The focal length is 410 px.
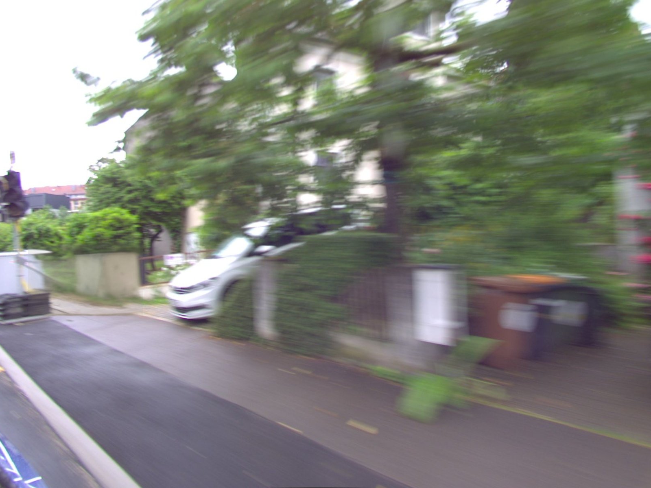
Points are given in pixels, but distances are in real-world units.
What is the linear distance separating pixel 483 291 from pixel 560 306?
1048mm

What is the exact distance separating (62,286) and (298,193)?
794 cm

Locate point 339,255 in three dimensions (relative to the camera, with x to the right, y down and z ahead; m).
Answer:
(0.15, 0.12, 4.39)

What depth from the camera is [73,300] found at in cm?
1107

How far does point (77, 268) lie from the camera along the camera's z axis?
37.6 ft

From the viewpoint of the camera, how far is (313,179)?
5.35m

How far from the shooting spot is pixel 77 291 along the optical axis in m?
11.4

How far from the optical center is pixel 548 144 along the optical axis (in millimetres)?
2893

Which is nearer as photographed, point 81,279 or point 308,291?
point 308,291

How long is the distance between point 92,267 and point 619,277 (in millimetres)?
11461

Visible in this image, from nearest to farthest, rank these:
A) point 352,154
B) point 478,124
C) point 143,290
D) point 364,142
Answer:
point 478,124 < point 364,142 < point 352,154 < point 143,290

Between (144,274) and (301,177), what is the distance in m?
8.07

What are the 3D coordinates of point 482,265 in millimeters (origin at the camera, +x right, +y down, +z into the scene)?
(2130, 285, 5513)

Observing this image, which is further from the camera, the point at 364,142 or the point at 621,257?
the point at 621,257

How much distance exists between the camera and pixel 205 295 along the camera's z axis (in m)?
6.70

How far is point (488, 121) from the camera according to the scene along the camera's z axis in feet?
9.41

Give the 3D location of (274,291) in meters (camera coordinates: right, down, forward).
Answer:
(-0.67, 0.60, 5.27)

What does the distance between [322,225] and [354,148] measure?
9.85 feet

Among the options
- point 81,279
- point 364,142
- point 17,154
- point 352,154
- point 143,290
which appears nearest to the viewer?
point 364,142

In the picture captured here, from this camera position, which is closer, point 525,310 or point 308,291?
point 525,310

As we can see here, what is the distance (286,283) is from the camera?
5.02m

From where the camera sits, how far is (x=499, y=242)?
6.75 meters

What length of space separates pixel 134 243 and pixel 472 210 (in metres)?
9.17
